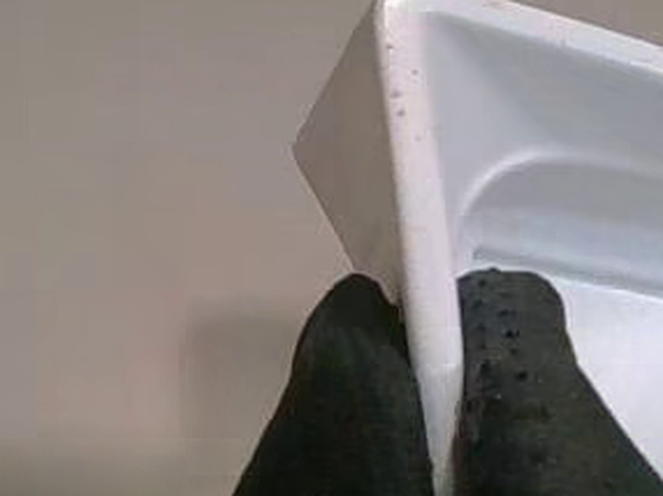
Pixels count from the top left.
Input: What's the depth to the thin wall at (409, 209)?
(A) 3 in
(B) 7 in
Output: (A)
Input: Who's closer to the camera, point (615, 293) or point (636, 52)?
(A) point (615, 293)
(B) point (636, 52)
Output: (B)
Input: Which is the closer of the two, point (645, 96) or point (592, 439)?
(A) point (645, 96)
(B) point (592, 439)
Output: (B)
Input: Depth ordering question: point (599, 443) in front of point (460, 151) relative to the camera?
(A) No
(B) Yes
Output: (B)
Input: how far away is point (543, 68) from the camera in this shot
(A) 19 in
(B) 4 in
(C) 2 in
(D) 9 in
Output: (B)
Input: In the actual world, point (592, 439) is how far from point (615, 293)?
(A) 3 in
(B) 1 in
(C) 6 in
Output: (A)
